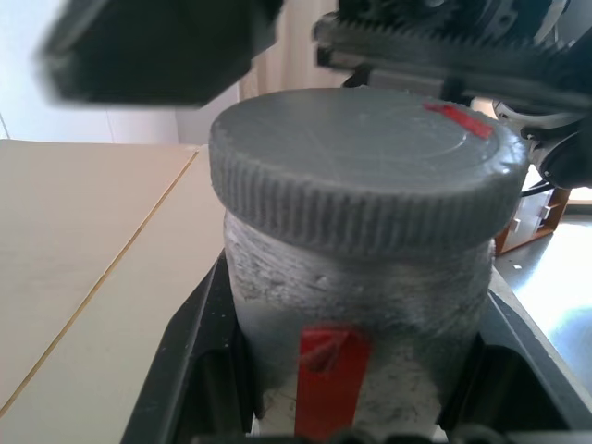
**Estimate the real-world distance between the surface at 42,271 and the surface at 252,428. Report lengths in m.**
0.357 m

**How far is the surface at 464,351 from where the picture was taken (m)?**
0.061 m

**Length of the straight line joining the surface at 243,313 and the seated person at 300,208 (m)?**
Not found

**Tell me how far into the scene the jar at 356,325 sits, measured from the camera. Report lengths in m.**
0.054 m

